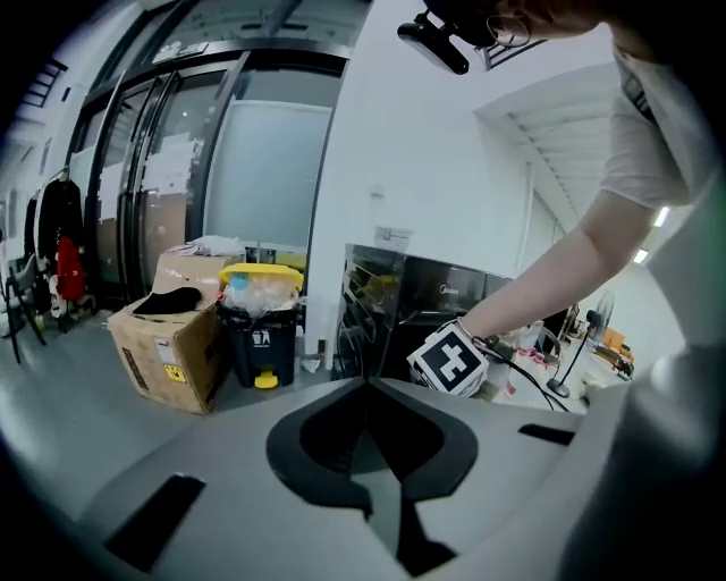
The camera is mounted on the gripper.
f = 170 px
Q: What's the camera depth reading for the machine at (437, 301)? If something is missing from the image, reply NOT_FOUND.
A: 31.6cm.
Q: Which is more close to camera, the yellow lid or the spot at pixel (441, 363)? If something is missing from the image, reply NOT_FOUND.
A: The spot at pixel (441, 363).
